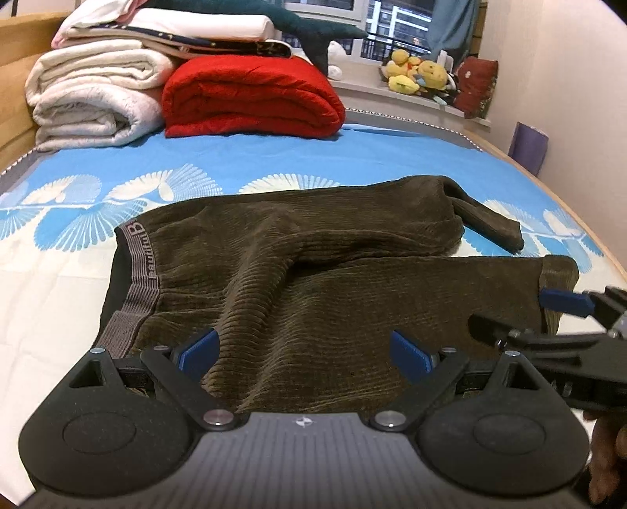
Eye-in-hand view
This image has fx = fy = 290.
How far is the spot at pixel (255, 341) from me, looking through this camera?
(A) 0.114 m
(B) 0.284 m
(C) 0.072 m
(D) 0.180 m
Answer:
B
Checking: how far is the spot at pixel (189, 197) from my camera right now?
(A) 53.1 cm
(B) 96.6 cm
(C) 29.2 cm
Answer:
A
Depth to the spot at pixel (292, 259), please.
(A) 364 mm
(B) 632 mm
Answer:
A
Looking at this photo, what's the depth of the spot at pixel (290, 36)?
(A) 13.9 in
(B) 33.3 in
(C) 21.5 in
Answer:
B
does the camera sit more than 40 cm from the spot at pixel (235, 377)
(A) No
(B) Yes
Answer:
A
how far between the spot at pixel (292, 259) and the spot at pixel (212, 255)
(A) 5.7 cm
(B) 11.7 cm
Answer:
B
